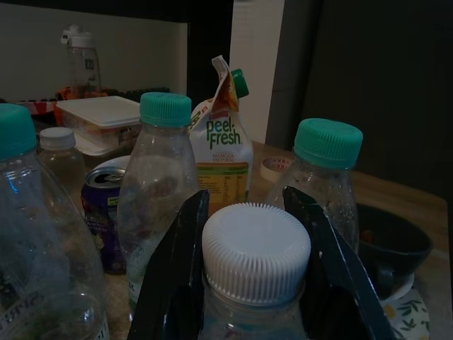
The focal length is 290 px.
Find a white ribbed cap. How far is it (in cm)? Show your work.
Pixel: (257, 247)
Edges: (203, 254), (309, 254)
Span in the image = 309 - 203 = 106 px
Physical span ≈ 2.6 cm
Depth = focal length × physical span / span in the image = 290 × 2.6 / 106 = 7.1 cm
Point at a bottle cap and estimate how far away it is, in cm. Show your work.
Pixel: (328, 143)
Edges: (296, 135), (359, 151)
Span in the image = √((359 - 296)² + (151 - 135)²) = 65 px
Physical span ≈ 2.9 cm
Depth = focal length × physical span / span in the image = 290 × 2.9 / 65 = 12.9 cm
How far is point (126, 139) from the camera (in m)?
0.55
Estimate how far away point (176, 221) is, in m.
0.08
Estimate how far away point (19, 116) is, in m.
0.12
